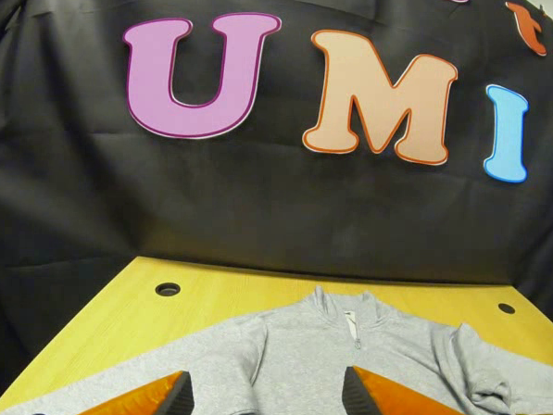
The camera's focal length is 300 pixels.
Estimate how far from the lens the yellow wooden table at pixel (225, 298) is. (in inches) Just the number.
21.0
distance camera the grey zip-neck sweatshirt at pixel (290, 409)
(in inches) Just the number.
10.6
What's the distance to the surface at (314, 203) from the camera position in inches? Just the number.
23.7
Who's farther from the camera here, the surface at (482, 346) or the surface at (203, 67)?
surface at (203, 67)
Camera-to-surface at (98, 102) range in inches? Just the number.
20.8
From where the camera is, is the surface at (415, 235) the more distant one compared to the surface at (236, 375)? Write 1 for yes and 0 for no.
1
